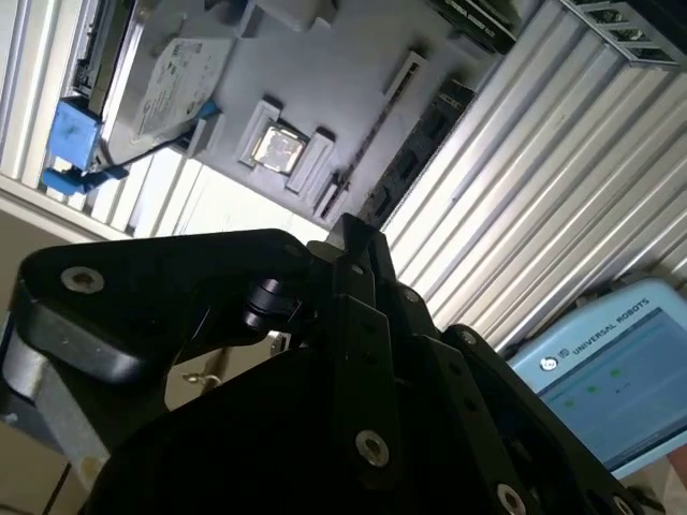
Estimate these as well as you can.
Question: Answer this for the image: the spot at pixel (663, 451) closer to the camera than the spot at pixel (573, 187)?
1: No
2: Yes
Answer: 1

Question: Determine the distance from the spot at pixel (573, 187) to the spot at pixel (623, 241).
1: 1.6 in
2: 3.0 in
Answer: 2

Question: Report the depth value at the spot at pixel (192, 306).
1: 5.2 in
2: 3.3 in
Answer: 2

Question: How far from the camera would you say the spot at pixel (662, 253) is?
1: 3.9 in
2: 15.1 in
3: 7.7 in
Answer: 2

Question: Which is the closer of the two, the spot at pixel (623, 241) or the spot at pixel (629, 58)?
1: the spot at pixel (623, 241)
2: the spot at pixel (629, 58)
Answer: 2

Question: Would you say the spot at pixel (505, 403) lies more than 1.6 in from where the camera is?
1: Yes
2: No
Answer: 1

